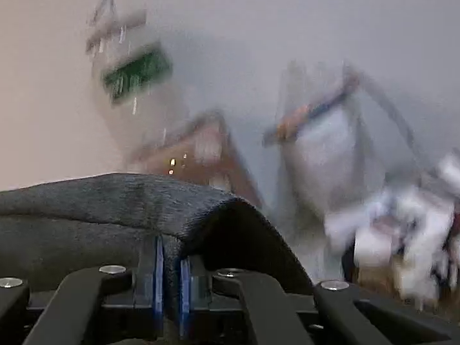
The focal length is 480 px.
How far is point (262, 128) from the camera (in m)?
1.27
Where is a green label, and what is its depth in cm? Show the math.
Location: (150, 68)
Edges: (105, 90), (167, 58)
Size in pixels = √((167 - 105)² + (90 - 58)²) = 70 px
Physical size ≈ 16.6 cm
Distance from the camera = focal length × physical size / size in pixels = 480 × 16.6 / 70 = 113.8 cm
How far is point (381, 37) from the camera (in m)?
1.18
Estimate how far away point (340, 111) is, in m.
0.88
